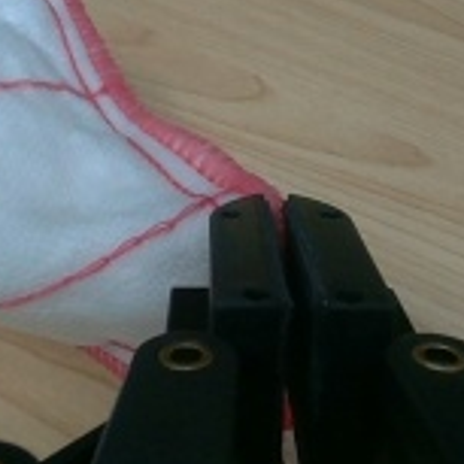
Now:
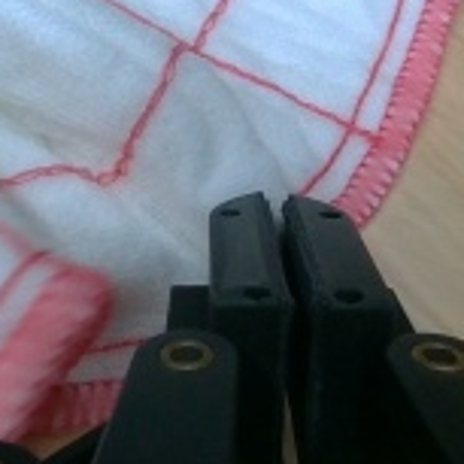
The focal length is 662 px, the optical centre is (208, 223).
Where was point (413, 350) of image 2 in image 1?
on the gripper
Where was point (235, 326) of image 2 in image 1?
on the gripper
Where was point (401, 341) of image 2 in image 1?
on the gripper
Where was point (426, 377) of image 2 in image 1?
on the gripper
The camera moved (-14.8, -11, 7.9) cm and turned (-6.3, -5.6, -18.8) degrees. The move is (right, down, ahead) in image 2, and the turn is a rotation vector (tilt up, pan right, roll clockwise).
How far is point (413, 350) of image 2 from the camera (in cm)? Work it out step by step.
Same point in image 1: it moves with the camera, so can't triangulate
Depth by eye ≈ 7.0 cm
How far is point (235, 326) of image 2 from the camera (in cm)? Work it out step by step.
Same point in image 1: it moves with the camera, so can't triangulate
Depth by eye ≈ 7.3 cm
